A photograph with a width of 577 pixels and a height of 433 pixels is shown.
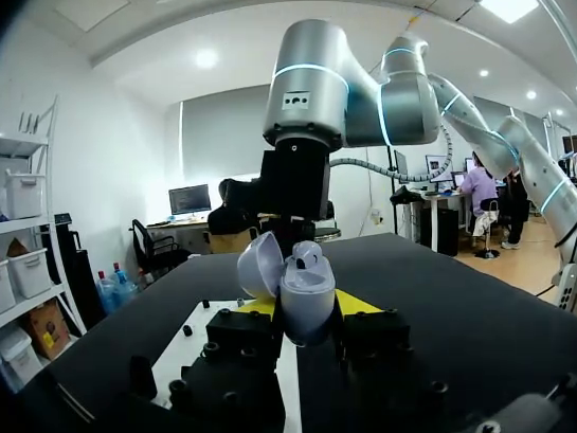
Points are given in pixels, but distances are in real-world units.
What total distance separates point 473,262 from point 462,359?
2.335 metres

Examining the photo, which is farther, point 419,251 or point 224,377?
point 419,251

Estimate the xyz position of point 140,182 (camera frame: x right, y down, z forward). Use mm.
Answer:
(-1850, -394, 2305)

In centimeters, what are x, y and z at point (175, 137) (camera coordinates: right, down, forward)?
(-170.0, -114.5, 285.3)

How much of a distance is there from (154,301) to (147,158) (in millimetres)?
2808

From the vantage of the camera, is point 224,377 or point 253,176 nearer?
point 224,377

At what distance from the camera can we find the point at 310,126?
20.4 cm

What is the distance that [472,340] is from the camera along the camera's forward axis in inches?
5.72

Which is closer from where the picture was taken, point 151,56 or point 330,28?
point 330,28

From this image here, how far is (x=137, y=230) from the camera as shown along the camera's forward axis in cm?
192.8

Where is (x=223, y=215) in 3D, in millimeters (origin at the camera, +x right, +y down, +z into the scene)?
(-480, -5, 1610)

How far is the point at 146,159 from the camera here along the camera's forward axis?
243.7 centimetres

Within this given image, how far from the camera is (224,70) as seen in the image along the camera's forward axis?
222.3 centimetres

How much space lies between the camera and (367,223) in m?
2.905

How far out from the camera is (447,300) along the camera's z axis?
23.7 centimetres

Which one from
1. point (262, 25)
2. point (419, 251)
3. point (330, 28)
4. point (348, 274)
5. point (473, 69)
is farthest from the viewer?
point (473, 69)

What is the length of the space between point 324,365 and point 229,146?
3000 millimetres

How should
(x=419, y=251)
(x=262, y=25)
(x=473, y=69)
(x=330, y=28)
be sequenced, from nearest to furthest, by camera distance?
(x=330, y=28), (x=419, y=251), (x=262, y=25), (x=473, y=69)

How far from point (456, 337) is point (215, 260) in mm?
607

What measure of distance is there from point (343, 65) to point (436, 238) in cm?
248.4

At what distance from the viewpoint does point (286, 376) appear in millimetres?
170

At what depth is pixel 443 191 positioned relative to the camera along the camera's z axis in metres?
2.140

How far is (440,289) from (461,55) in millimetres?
3151
